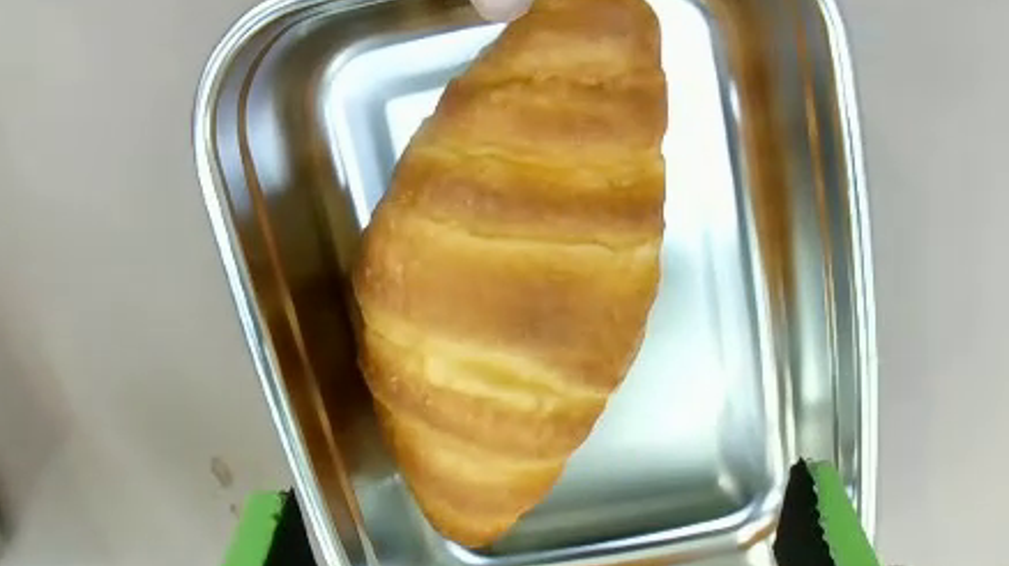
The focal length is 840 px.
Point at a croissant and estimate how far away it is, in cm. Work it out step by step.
Location: (517, 254)
Opposite edges: (393, 178), (651, 311)
Size in the image = √((651 − 393)² + (311 − 178)²) = 290 px
True size ≈ 6.4 cm
Distance = focal length × true size ÷ size in the image = 840 × 6.4 ÷ 290 = 18.5 cm
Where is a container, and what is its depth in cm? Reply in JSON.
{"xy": [830, 173], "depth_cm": 16.2}
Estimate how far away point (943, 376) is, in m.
0.222
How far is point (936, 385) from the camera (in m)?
0.224
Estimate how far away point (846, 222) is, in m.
0.158
